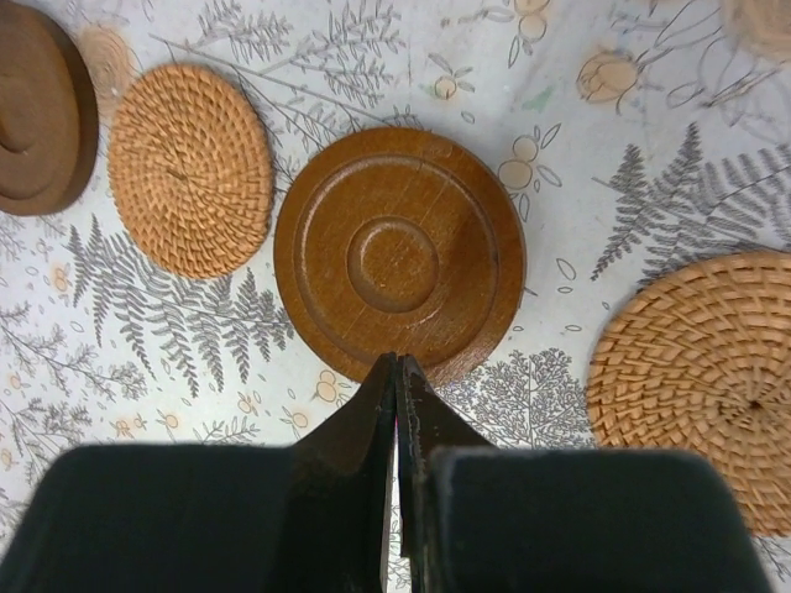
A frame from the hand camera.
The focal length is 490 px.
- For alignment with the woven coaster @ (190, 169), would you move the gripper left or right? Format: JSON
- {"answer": "left"}
